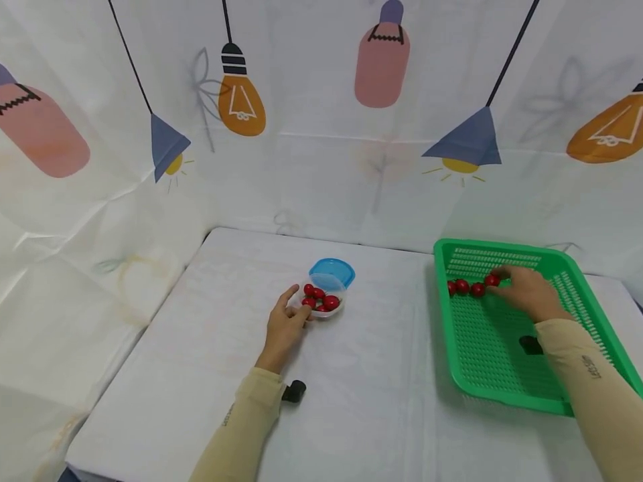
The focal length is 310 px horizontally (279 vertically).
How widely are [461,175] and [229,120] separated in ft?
1.525

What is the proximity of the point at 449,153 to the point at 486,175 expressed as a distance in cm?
9.5

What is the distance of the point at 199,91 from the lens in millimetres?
560

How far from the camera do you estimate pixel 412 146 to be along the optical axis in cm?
57.7

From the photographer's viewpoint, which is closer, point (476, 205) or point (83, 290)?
point (83, 290)

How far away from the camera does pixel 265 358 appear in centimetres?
48.6

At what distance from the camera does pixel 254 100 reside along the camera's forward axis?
0.552 meters

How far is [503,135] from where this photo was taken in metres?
0.532

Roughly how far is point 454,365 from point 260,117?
1.887 feet

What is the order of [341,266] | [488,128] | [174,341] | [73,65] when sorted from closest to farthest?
[73,65] → [488,128] → [174,341] → [341,266]

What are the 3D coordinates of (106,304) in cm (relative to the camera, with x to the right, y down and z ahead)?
(-37.2, 12.2, 50.5)

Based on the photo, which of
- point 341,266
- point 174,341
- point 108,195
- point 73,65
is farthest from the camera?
point 341,266

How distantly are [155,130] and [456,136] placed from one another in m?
0.524

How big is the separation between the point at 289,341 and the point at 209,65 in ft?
1.789

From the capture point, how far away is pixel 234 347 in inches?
23.15

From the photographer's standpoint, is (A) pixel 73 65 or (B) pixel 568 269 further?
(B) pixel 568 269

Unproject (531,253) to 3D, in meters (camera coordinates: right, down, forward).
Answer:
(0.433, 0.028, 0.665)

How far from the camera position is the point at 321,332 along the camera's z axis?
24.68 inches

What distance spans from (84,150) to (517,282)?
73.1 cm

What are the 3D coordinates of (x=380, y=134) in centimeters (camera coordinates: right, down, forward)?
(10.6, -21.5, 56.6)

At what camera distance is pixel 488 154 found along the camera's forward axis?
55.6cm

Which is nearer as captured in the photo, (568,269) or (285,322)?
(285,322)

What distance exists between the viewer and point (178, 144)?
58.8 centimetres
